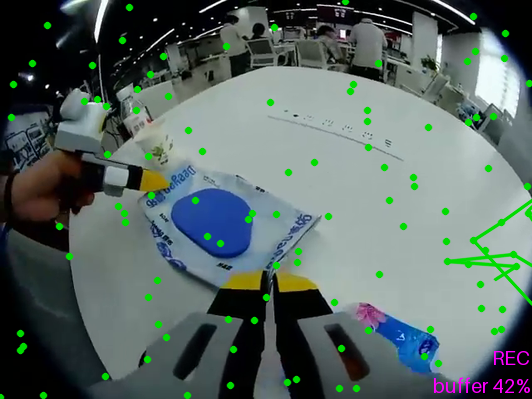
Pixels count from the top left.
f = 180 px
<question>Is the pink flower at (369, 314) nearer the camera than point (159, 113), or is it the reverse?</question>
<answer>the pink flower at (369, 314)</answer>
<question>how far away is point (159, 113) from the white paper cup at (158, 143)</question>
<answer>182.5 cm</answer>
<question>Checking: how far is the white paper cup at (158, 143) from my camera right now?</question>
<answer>24.1 cm</answer>
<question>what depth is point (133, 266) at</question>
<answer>16.9 cm</answer>
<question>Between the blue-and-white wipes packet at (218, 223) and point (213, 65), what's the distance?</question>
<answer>518.8 cm</answer>
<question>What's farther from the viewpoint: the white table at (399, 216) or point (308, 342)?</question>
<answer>the white table at (399, 216)</answer>
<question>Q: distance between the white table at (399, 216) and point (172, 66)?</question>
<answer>601.4 cm</answer>
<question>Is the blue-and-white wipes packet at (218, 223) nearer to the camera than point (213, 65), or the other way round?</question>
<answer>the blue-and-white wipes packet at (218, 223)</answer>
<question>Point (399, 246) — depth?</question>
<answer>14.9 cm</answer>
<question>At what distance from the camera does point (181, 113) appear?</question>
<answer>48.0 cm</answer>
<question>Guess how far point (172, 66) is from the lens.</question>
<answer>359.0 cm</answer>
